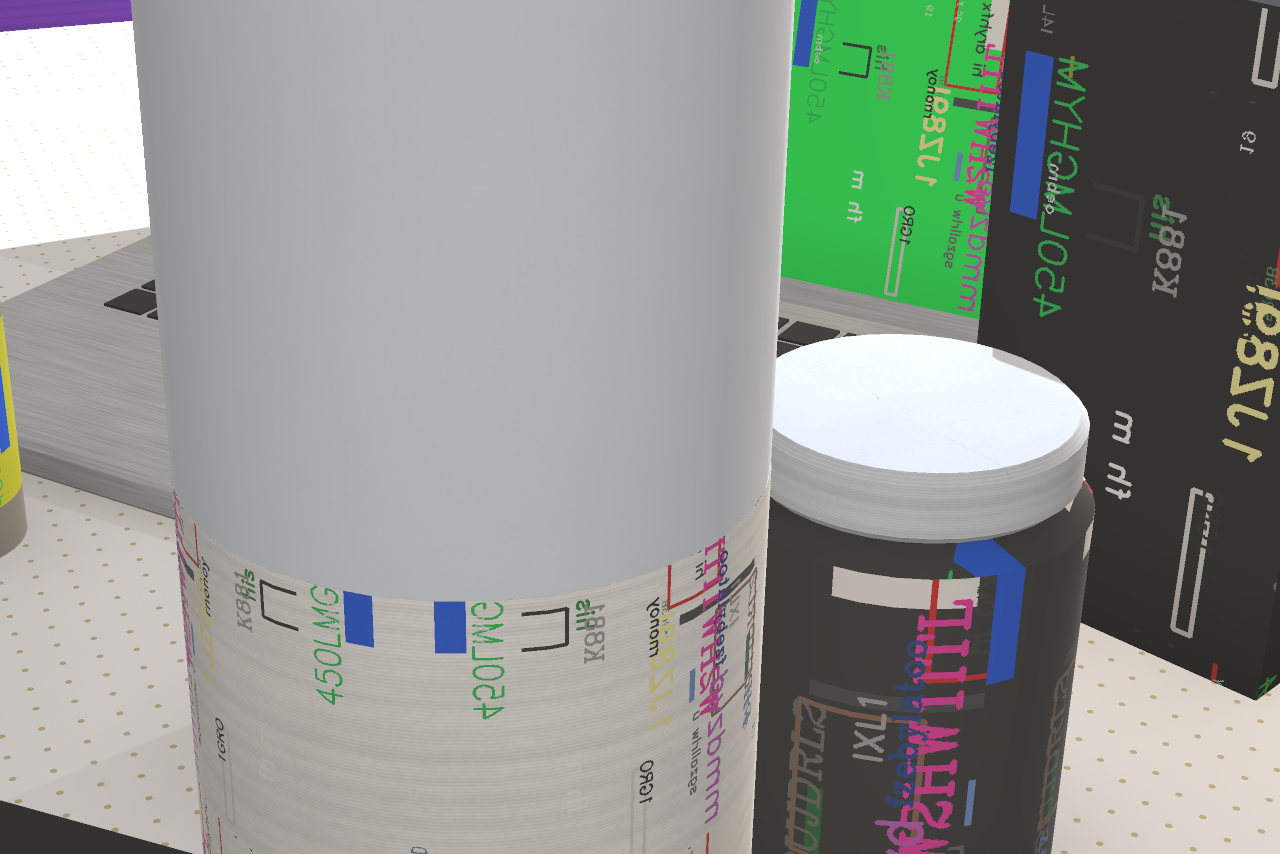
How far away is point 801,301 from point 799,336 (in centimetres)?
3.0

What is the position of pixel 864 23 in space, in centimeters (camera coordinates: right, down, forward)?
(7.5, -13.4, 71.1)

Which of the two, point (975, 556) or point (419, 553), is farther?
point (975, 556)

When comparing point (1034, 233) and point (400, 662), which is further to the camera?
point (1034, 233)

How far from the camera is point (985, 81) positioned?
695 millimetres

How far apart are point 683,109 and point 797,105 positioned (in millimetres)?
477

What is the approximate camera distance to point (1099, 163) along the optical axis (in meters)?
0.527

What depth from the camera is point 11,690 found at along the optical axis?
53.7cm

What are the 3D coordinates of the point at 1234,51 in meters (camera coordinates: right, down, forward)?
(0.137, -0.086, 0.492)

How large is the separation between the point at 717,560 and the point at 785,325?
1.431 feet

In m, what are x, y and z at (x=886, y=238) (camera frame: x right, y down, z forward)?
(0.083, -0.064, 0.722)

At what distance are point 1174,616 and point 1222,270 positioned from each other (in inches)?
3.77

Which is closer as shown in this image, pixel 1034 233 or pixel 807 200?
pixel 1034 233

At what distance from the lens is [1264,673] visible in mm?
540

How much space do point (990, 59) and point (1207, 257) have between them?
0.198 metres

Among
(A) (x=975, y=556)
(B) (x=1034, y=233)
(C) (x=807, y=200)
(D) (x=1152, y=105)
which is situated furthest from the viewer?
(C) (x=807, y=200)

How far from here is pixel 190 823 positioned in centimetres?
48.9

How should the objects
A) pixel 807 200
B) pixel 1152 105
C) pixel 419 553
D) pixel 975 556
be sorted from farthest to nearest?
pixel 807 200 > pixel 1152 105 > pixel 975 556 > pixel 419 553

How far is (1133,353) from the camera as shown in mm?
537

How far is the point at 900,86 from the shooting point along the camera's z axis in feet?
2.327

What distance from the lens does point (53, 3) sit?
3.546ft

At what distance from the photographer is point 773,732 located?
43.1 cm

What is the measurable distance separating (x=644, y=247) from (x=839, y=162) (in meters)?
0.471
